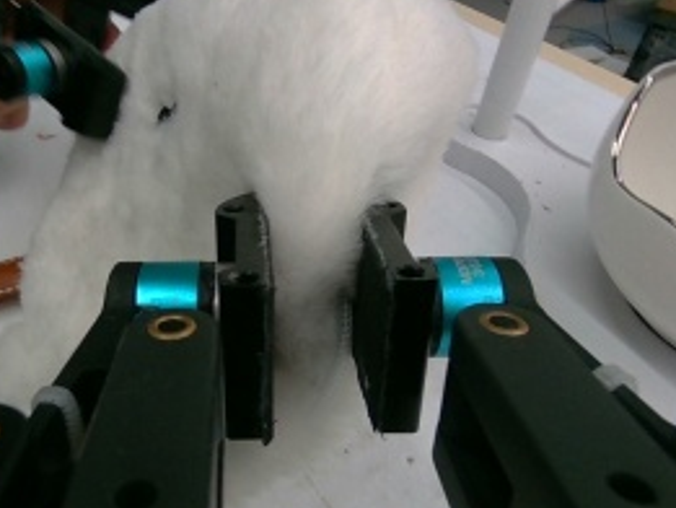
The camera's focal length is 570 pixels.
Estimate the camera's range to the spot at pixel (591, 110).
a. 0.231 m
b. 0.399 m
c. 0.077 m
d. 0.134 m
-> b
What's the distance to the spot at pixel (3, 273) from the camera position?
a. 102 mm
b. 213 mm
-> b
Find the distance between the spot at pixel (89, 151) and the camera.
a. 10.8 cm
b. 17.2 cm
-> b
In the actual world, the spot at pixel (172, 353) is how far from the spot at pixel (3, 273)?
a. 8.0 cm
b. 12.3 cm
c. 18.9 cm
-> c
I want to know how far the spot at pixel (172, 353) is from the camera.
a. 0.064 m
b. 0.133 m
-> a
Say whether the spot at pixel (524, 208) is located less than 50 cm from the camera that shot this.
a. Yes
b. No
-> a
